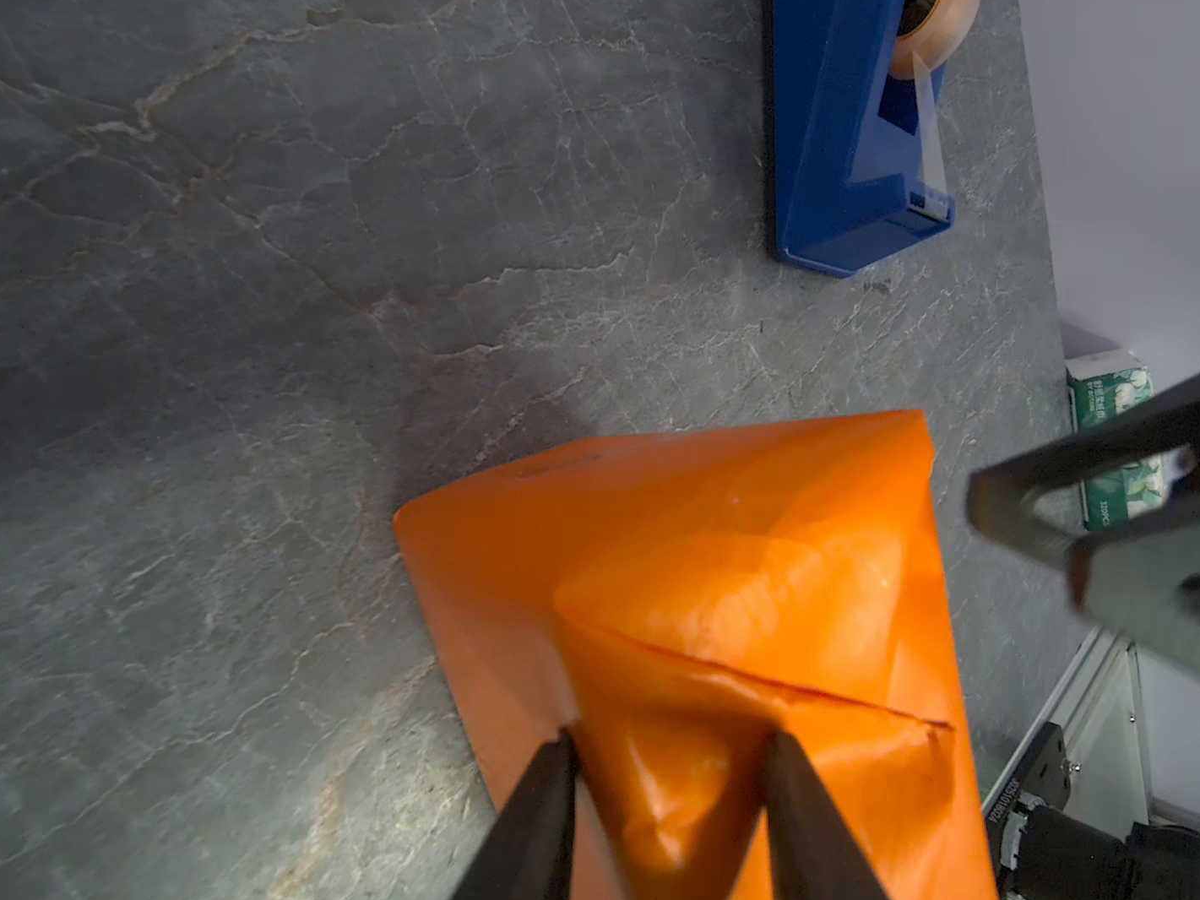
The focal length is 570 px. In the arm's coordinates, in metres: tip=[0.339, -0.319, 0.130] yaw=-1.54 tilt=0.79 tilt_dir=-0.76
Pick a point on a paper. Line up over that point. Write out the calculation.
Paper: at (708, 606)
Where the gripper would land: (648, 779)
Error right in the image ≈ 0.000 m
Error up in the image ≈ 0.029 m
Image right, in the arm's axes = (cos(yaw), sin(yaw)) = (cos(-1.54), sin(-1.54)) = (0.031, -1.000)
Image up, in the arm's axes = (-sin(yaw), cos(yaw)) = (1.000, 0.031)
Move = error right × image right + error up × image up = 0.000 × (0.031, -1.000) + 0.029 × (1.000, 0.031) = (0.029, 0.001) m
Target = tip + move = (0.339, -0.319) + (0.029, 0.001) = (0.368, -0.318) m
Length of the move = √(0.029² + 0.001²) = 0.029 m
Lined up to begin with (within 0.02 m)? 0.029 ≥ 0.02, so no
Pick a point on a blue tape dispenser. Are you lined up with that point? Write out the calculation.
Blue tape dispenser: at (852, 125)
Where the gripper would land: (648, 779)
Error right in the image ≈ 0.152 m
Error up in the image ≈ 0.188 m
Image right, in the arm's axes = (cos(yaw), sin(yaw)) = (cos(-1.54), sin(-1.54)) = (0.031, -1.000)
Image up, in the arm's axes = (-sin(yaw), cos(yaw)) = (1.000, 0.031)
Move = error right × image right + error up × image up = 0.152 × (0.031, -1.000) + 0.188 × (1.000, 0.031) = (0.193, -0.146) m
Target = tip + move = (0.339, -0.319) + (0.193, -0.146) = (0.532, -0.465) m
Length of the move = √(0.193² + (-0.146)²) = 0.242 m
Lined up (within 0.02 m)? 0.242 ≥ 0.02, so no
